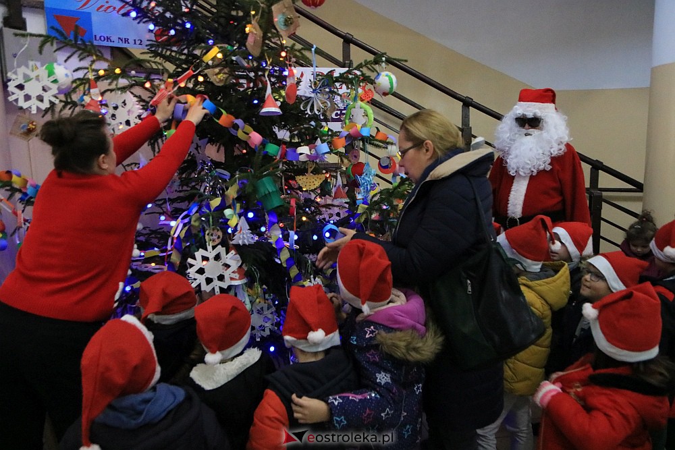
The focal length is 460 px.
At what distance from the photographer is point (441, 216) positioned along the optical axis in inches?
60.0

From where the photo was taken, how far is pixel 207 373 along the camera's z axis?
150 cm

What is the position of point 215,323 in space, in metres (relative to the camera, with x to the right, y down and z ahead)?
(-0.39, 0.31, 1.46)

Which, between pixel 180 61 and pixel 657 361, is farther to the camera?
pixel 180 61

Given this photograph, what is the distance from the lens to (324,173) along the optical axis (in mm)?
2242

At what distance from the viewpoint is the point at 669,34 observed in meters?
3.14

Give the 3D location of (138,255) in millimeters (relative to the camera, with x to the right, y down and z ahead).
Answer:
(-883, 135, 2043)

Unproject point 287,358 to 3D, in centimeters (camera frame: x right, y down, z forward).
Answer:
(-25, 67, 230)

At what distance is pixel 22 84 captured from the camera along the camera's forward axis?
201cm

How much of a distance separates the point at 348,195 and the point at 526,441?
1.40 m

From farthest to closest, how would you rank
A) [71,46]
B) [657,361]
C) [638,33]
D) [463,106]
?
[638,33] → [463,106] → [71,46] → [657,361]

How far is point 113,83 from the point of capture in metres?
2.29

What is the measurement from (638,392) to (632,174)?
4.09 meters

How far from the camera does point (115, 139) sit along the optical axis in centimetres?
190

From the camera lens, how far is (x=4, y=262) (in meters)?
2.45

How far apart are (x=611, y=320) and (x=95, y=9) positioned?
286 centimetres

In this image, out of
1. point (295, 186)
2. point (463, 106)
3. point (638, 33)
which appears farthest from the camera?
point (638, 33)

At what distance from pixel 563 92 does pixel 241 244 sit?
437 cm

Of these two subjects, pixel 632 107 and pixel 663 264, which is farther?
pixel 632 107

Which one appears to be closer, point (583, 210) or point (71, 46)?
point (71, 46)

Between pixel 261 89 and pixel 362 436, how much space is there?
4.99 ft

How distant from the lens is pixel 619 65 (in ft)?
15.4

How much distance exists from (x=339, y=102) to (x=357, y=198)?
1.64 ft
